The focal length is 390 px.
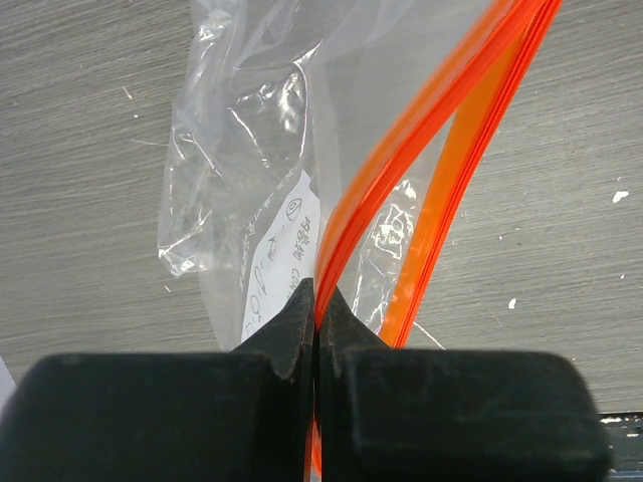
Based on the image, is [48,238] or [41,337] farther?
[41,337]

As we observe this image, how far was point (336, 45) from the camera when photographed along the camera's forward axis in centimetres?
27.3

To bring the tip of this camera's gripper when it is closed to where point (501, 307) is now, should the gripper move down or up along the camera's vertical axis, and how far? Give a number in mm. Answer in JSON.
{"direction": "down", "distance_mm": 35}

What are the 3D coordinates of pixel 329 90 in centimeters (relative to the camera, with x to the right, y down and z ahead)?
(0.6, -11.0, 28.4)

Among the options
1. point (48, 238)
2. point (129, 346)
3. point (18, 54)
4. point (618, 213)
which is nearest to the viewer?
point (618, 213)

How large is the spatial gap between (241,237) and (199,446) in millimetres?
309

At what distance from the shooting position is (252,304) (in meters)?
0.354

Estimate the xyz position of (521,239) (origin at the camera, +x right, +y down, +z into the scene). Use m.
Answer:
(0.151, -0.003, 0.295)

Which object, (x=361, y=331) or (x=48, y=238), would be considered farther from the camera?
(x=48, y=238)

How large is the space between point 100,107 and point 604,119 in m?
0.367

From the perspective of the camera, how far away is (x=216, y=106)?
29.8 cm

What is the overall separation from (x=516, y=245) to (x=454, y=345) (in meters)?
0.099

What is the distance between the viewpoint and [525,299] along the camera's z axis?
1.019 ft

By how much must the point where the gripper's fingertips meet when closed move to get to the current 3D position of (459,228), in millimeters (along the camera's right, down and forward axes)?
(107, -28, 150)

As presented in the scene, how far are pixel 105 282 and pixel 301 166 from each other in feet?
0.704

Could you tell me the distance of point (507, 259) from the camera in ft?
0.990

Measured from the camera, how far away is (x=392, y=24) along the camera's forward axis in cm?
26.1

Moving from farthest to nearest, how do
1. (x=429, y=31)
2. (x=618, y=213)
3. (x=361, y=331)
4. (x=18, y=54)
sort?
(x=18, y=54) → (x=618, y=213) → (x=429, y=31) → (x=361, y=331)

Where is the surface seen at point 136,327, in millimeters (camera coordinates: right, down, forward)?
(-177, 81, 374)

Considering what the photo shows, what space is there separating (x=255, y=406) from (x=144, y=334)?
1.253 ft

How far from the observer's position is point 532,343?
322mm

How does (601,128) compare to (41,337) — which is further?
(41,337)

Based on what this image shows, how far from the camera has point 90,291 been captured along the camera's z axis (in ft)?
1.206

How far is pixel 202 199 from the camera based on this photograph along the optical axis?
32.4 cm

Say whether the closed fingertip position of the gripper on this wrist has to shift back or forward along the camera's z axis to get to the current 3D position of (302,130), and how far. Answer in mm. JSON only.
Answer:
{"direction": "forward", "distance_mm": 147}

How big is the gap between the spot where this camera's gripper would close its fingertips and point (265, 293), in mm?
206

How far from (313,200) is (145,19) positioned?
179 mm
